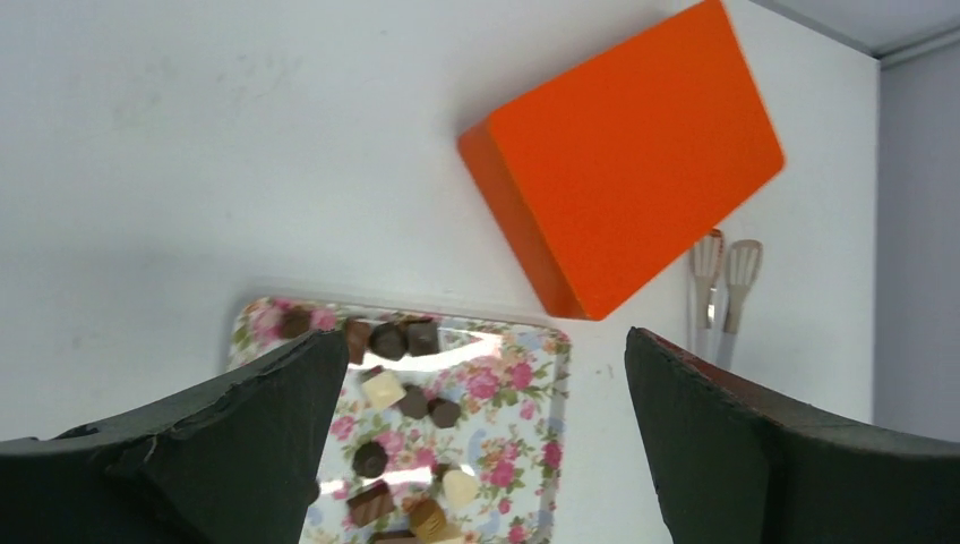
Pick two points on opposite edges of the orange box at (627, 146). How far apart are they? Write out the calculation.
Actual size: about 19.6 cm
Edges: (582, 64), (685, 250)
Apparent size = sqrt((685 - 582)^2 + (250 - 64)^2) = 213 px
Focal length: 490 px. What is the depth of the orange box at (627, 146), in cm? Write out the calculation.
Depth = focal length * actual size / apparent size = 490 * 19.6 / 213 = 45.1 cm
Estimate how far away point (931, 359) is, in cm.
69.8
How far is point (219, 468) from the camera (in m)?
0.083
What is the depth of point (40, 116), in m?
0.324
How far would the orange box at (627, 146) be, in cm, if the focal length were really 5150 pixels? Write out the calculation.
Depth = focal length * actual size / apparent size = 5150 * 19.6 / 213 = 473.9 cm
